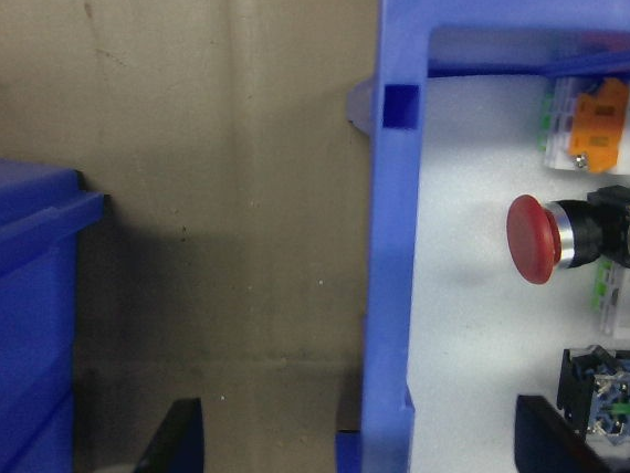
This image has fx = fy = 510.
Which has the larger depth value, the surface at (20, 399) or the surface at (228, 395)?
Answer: The surface at (228, 395).
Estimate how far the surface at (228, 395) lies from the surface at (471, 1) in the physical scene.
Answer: ~24.0 cm.
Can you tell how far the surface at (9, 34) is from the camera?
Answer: ~24.5 cm.
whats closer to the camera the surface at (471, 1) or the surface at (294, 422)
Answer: The surface at (471, 1).
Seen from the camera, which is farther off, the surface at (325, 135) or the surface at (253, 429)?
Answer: The surface at (253, 429).
